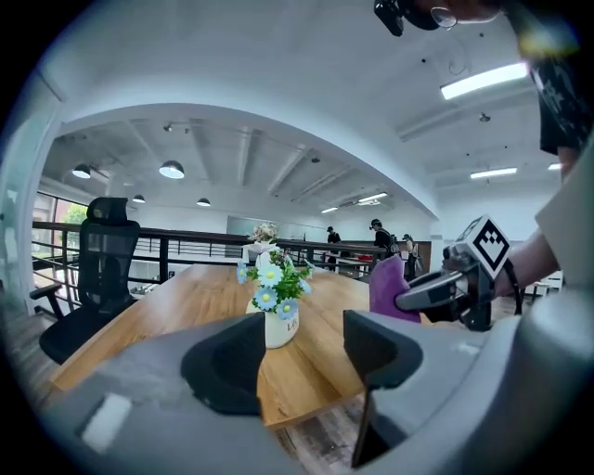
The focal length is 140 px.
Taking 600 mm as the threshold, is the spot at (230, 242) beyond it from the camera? yes
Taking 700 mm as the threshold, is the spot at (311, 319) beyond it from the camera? no
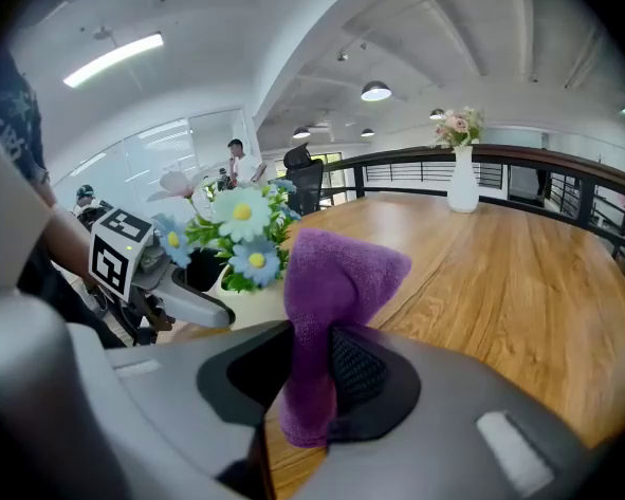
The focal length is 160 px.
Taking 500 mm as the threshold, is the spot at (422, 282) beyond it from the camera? no
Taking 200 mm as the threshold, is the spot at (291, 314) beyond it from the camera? no
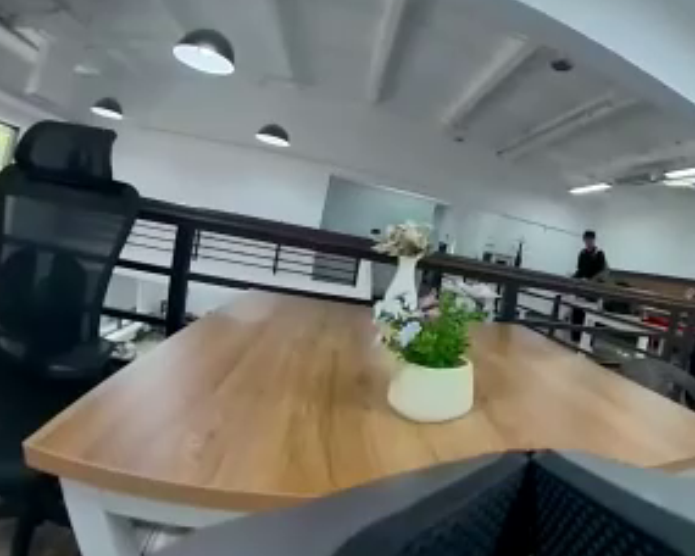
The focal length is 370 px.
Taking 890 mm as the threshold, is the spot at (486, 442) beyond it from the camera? no
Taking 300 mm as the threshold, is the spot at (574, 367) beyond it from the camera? yes
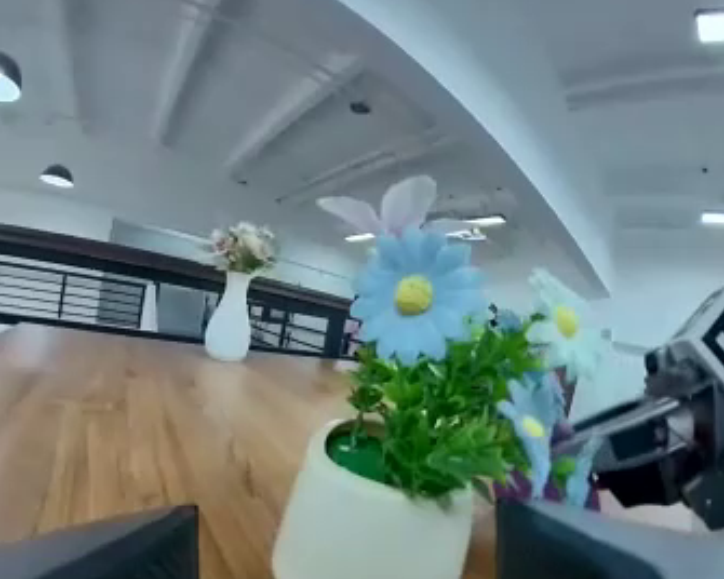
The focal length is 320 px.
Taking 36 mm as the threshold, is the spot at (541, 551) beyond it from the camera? yes
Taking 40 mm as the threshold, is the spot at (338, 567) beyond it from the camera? yes
